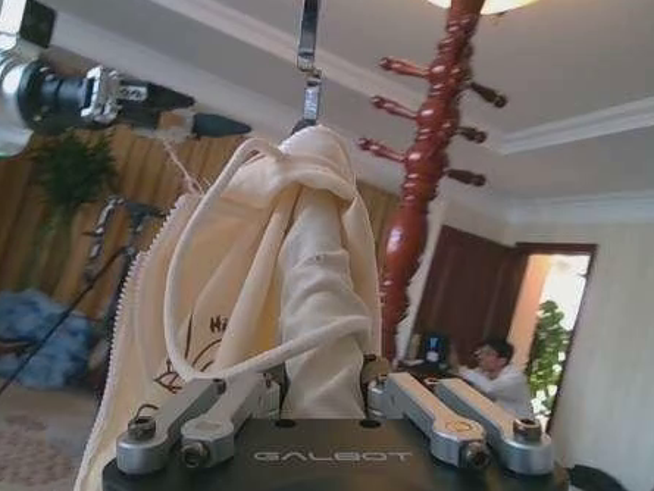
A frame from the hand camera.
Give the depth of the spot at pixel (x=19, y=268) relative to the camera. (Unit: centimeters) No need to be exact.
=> 433
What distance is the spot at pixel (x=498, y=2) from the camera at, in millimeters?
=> 2049
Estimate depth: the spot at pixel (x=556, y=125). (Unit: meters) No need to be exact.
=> 4.00
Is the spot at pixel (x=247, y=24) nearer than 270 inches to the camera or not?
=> yes
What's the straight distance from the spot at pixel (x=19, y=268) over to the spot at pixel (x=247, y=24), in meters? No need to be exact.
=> 2.56
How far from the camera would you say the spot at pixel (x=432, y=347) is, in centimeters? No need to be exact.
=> 394
